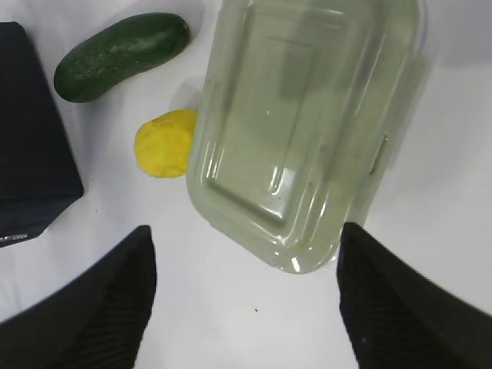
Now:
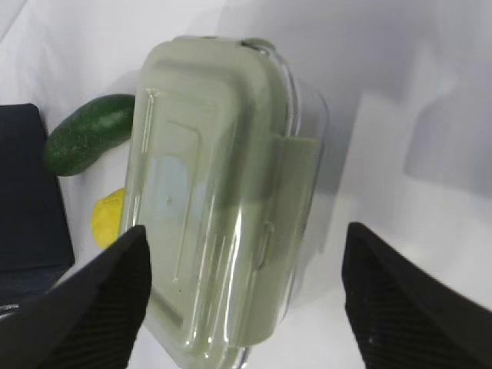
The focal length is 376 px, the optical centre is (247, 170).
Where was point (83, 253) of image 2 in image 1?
[95, 181]
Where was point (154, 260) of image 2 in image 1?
[244, 173]
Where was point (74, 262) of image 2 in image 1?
[83, 193]
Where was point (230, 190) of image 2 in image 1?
[353, 102]
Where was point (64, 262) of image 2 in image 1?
[75, 193]
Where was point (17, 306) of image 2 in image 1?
[25, 236]
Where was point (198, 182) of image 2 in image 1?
[312, 97]
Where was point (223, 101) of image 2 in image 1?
[352, 17]
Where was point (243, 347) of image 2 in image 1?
hidden
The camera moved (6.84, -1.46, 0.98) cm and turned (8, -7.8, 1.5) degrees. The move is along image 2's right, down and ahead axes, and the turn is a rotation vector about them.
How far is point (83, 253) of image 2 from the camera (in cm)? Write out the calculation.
Match in image 1: (95, 181)
Lens distortion: small
Corrected for the turn = (95, 181) rotated by (-8, 7.8, -1.5) degrees = (151, 236)
Shift in x = 151 - 83 = 68 px
Pixels from centre = 151 - 247 = -96 px
Depth = (focal length * move right - pixels from centre * move ahead) / shift = (376 * 6.84 - (-96) * 0.98) / 68 = (2571.84 - (-94.08)) / 68 = 2665.92 / 68 = 39.2 cm
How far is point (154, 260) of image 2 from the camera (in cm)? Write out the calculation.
Match in image 1: (244, 173)
Lens distortion: small
Corrected for the turn = (244, 173) rotated by (-8, 7.8, -1.5) degrees = (297, 226)
Shift in x = 297 - 154 = 143 px
Pixels from centre = 297 - 247 = 50 px
Depth = (focal length * move right - pixels from centre * move ahead) / shift = (376 * 6.84 - 50 * 0.98) / 143 = (2571.84 - 49) / 143 = 2522.84 / 143 = 17.6 cm
